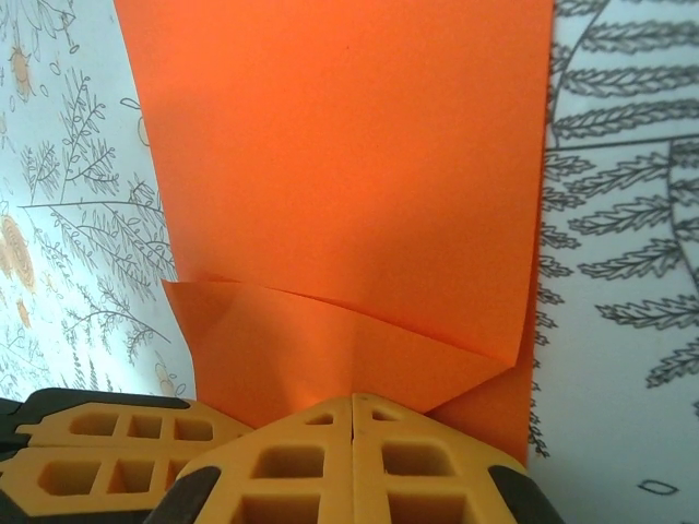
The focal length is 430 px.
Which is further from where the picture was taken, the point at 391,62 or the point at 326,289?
the point at 326,289

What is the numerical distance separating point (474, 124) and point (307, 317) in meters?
0.053

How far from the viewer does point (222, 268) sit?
0.363 ft

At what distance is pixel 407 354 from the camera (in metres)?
0.079

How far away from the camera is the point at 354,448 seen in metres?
0.069

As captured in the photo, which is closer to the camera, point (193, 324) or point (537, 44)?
point (537, 44)

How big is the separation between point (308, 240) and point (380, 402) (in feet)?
0.117

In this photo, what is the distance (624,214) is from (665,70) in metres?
0.016

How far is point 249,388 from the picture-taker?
117mm

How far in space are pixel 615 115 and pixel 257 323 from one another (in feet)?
0.279

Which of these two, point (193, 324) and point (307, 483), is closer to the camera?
point (307, 483)

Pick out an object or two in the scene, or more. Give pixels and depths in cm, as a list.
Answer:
- sheet [350, 153]: 7.6 cm

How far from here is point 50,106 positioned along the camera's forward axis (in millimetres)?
155

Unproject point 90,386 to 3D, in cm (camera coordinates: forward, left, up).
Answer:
(22.4, 13.7, -6.6)

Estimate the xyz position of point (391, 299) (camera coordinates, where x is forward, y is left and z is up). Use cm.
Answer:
(7.9, -0.7, -0.7)

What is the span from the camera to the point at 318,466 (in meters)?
0.073

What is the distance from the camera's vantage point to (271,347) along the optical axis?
0.348 ft

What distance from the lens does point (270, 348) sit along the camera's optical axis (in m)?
0.107
